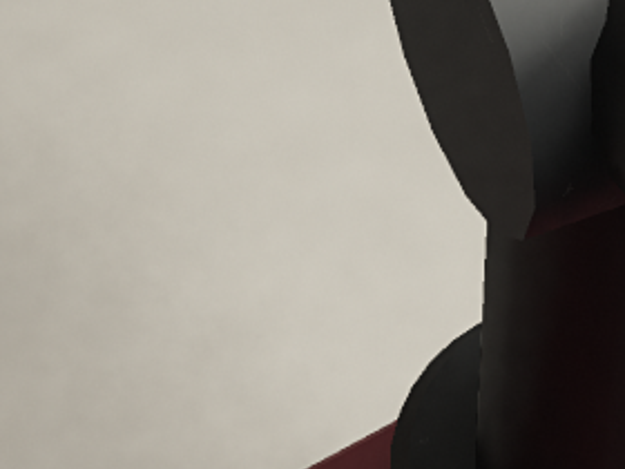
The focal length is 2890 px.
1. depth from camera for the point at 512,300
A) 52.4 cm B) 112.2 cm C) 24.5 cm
A
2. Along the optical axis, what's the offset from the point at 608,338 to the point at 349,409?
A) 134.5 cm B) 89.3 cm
B
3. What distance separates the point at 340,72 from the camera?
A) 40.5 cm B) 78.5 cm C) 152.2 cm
C
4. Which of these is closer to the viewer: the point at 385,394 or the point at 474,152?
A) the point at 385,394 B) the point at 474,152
B
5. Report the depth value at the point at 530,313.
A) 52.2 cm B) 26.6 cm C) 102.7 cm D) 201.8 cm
A
